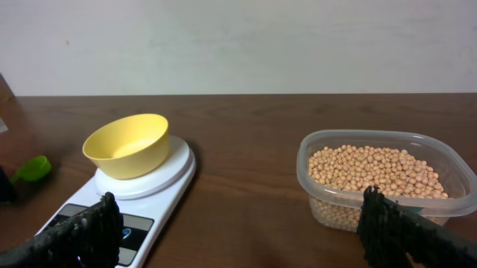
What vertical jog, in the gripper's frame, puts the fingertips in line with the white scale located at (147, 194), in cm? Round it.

down: 13

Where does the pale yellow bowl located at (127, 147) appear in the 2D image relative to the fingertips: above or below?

above

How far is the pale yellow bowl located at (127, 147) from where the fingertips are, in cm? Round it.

33

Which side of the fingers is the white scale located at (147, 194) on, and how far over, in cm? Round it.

left: 11

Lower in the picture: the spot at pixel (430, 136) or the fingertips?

the fingertips

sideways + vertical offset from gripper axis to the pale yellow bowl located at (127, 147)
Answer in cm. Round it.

left: 17 and down: 11

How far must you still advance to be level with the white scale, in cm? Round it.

17

